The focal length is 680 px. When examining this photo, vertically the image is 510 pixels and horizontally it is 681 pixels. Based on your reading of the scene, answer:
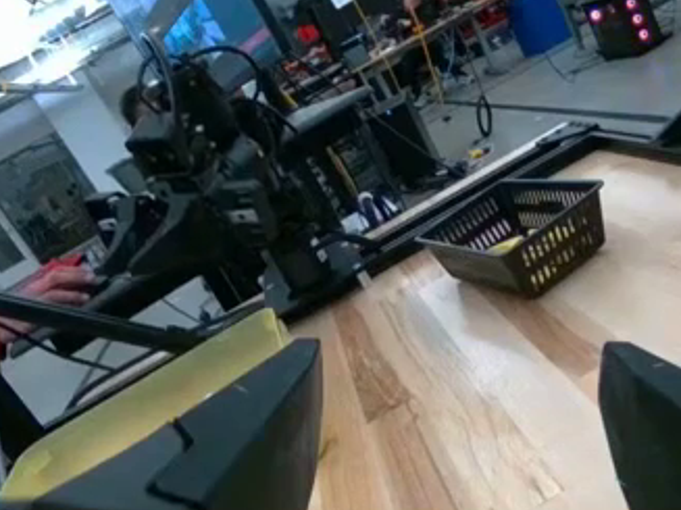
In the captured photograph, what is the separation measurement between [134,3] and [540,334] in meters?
1.30

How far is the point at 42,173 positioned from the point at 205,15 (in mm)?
4492

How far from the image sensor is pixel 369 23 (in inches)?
198.54

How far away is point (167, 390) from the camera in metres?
0.64

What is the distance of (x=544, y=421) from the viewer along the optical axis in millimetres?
387

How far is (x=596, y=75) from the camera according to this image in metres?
4.65

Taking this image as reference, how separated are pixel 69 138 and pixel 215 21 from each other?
4392 millimetres

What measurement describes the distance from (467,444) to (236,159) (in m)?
0.38

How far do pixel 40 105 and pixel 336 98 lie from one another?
4.43 meters

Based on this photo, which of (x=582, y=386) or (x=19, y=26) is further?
(x=19, y=26)

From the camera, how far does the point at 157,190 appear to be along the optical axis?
2.048 ft

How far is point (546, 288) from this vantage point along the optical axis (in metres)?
0.52

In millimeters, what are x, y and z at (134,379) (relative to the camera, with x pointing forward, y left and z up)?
(839, 246, -150)

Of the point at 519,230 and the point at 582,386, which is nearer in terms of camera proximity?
the point at 582,386

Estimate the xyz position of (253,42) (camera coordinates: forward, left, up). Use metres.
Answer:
(1.145, 0.144, 0.356)

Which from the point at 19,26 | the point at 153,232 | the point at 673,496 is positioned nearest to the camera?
the point at 673,496

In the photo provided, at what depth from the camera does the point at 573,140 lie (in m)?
0.78

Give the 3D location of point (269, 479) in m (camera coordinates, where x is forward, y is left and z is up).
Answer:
(0.079, 0.008, -0.026)

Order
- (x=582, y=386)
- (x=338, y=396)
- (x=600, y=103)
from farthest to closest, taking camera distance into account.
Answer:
(x=600, y=103) → (x=338, y=396) → (x=582, y=386)

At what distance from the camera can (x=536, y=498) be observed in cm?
33.9

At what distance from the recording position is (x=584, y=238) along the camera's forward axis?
0.52 meters

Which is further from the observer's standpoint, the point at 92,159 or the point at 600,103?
the point at 92,159

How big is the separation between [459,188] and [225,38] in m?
0.60
